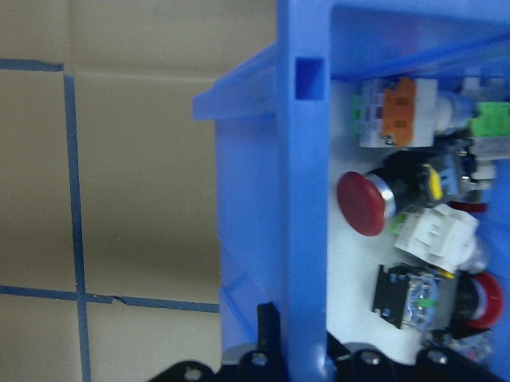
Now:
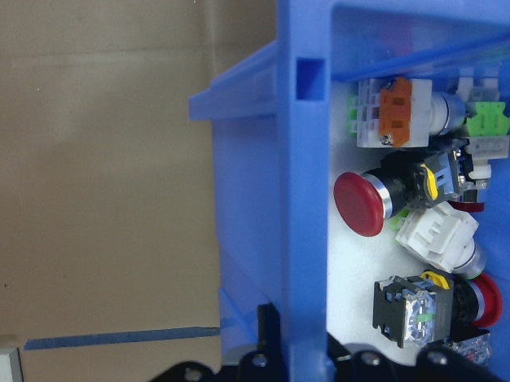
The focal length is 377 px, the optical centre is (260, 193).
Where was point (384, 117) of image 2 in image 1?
moved
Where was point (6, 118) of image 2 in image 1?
out of view
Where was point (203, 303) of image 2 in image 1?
[39, 31]
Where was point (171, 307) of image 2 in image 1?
[10, 32]
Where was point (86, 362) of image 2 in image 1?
out of view
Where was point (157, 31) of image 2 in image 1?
out of view
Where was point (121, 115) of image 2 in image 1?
out of view
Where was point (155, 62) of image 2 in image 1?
out of view
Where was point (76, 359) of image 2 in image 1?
out of view
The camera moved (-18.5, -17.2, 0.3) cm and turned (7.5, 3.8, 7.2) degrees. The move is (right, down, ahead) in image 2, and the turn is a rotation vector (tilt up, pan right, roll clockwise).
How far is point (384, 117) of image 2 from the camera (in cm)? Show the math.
In image 1: it moved, so can't triangulate
Depth by eye ≈ 22.3 cm
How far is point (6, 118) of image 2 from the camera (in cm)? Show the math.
In image 1: out of view, so can't triangulate
Depth by eye ≈ 31.4 cm
